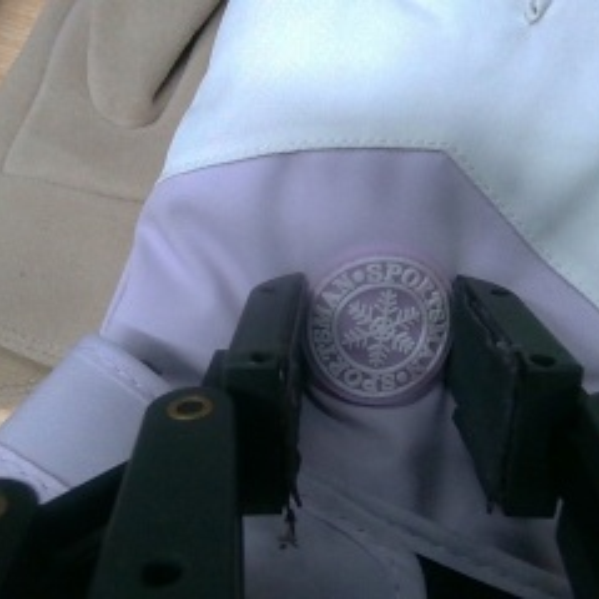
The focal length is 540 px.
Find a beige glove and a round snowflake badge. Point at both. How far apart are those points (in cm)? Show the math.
Beige glove: pixel (43, 160), depth ≈ 14.8 cm
Round snowflake badge: pixel (378, 328), depth ≈ 9.1 cm
Gap in the image plane ≈ 9.6 cm
Depth gap = 14.8 - 9.1 = 5.7 cm
Total distance = √(gap in the image plane² + depth gap²) = √(9.6² + 5.7²) = 11.2 cm
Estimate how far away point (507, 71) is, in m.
0.108
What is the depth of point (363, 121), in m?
0.106
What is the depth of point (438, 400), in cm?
9.2
